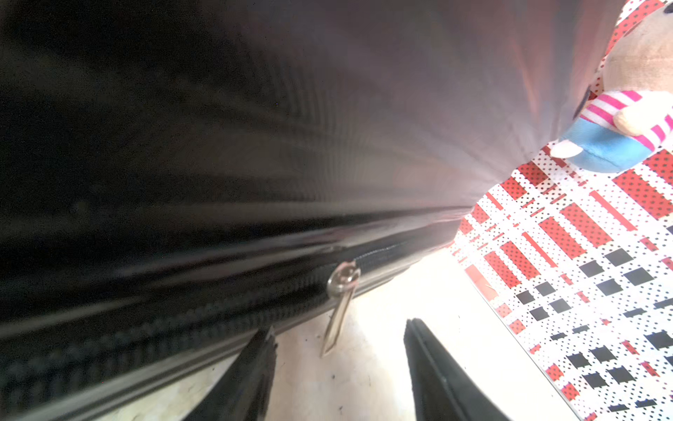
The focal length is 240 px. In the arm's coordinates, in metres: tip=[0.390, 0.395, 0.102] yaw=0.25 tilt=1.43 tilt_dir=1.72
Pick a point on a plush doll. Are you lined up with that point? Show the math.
Plush doll: pixel (608, 154)
Where the gripper would land if lowered straight down: (256, 403)
Error right in the picture ≈ 0.247 m
Error up in the picture ≈ 0.195 m
Picture right, in the arm's axes = (cos(yaw), sin(yaw)) = (cos(0.25), sin(0.25)) = (0.969, 0.247)
Picture up, in the arm's axes = (-sin(yaw), cos(yaw)) = (-0.247, 0.969)
Move = error right × picture right + error up × picture up = 0.247 × (0.969, 0.247) + 0.195 × (-0.247, 0.969) = (0.191, 0.250) m
New position = tip + move = (0.390, 0.395) + (0.191, 0.250) = (0.581, 0.645) m
Length of the move = √(0.191² + 0.250²) = 0.315 m
Lined up (within 0.02 m)? 0.315 ≥ 0.02, so no
